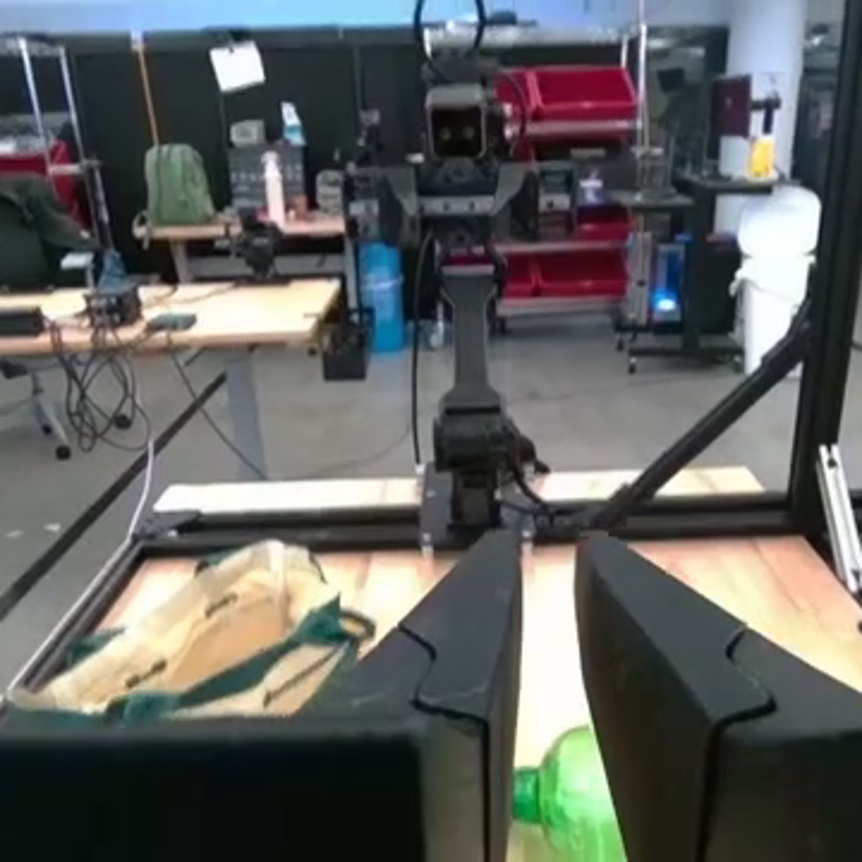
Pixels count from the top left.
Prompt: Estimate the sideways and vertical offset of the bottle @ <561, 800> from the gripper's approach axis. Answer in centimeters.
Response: Move the gripper 3.7 cm right and 30.4 cm down.

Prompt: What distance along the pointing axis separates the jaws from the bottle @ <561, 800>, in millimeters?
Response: 261 mm in the pointing direction.

